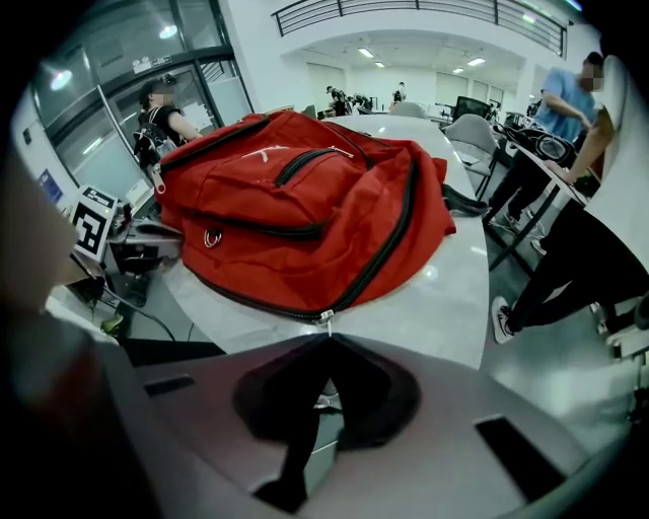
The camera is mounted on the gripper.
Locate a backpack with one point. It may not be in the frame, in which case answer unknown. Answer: column 305, row 203
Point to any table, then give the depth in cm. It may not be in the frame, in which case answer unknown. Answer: column 436, row 293, 12 cm
